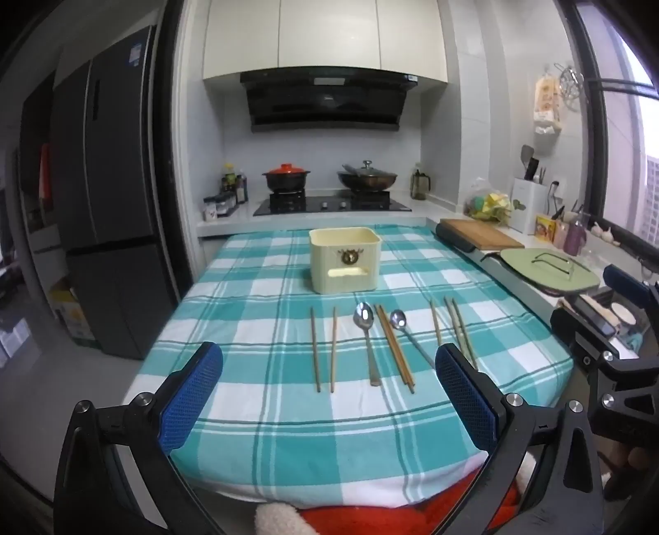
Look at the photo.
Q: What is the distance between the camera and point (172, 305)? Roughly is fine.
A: Roughly 42 inches from the viewpoint.
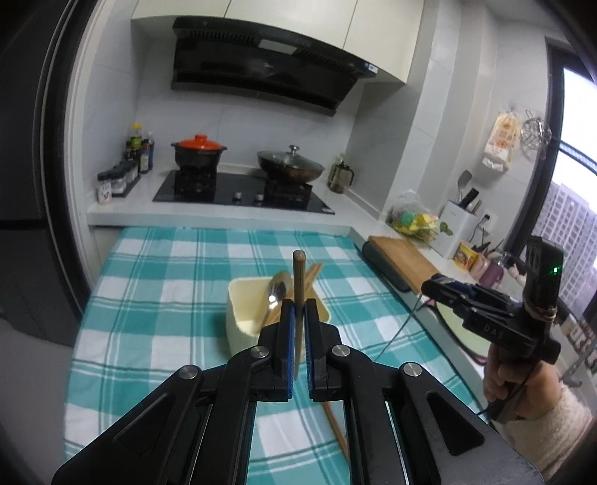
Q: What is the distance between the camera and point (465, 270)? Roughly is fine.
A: Roughly 34 inches from the viewpoint.
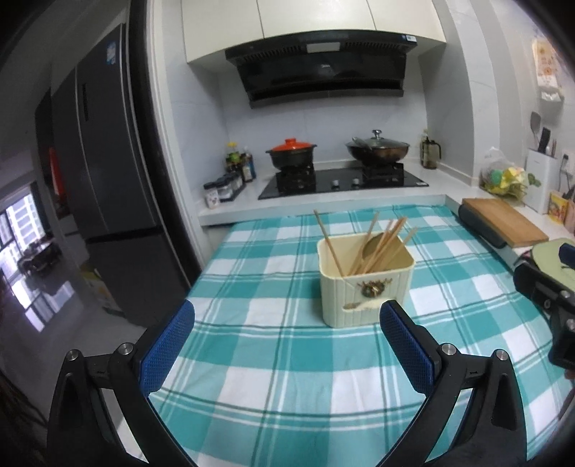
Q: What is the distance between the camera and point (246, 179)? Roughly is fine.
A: Roughly 49 inches from the viewpoint.
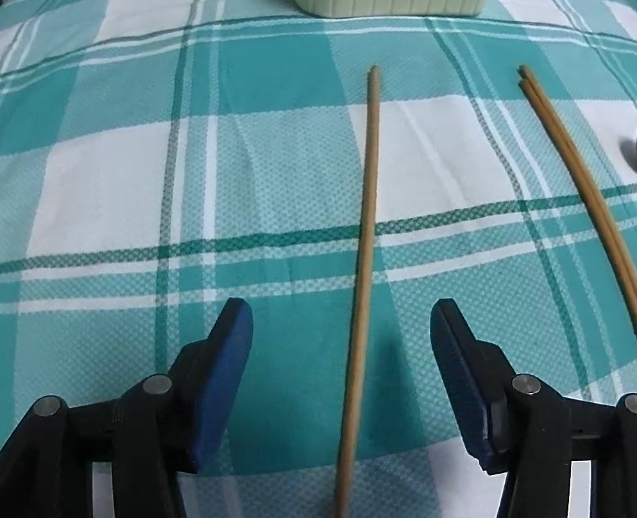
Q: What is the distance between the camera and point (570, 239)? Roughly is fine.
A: Roughly 7 inches from the viewpoint.
